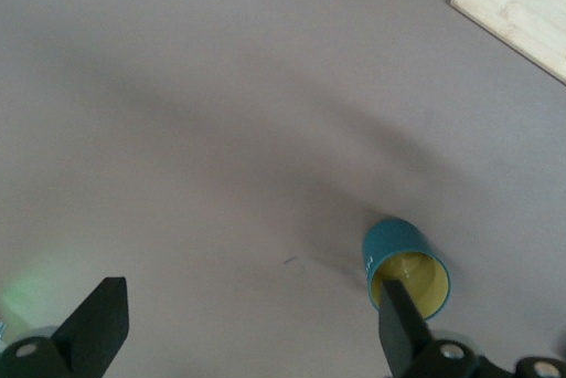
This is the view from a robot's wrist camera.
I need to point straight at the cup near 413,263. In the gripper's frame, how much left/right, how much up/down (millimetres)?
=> 162 millimetres to the right, then 105 millimetres down
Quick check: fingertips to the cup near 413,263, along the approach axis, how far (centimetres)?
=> 31.6 centimetres
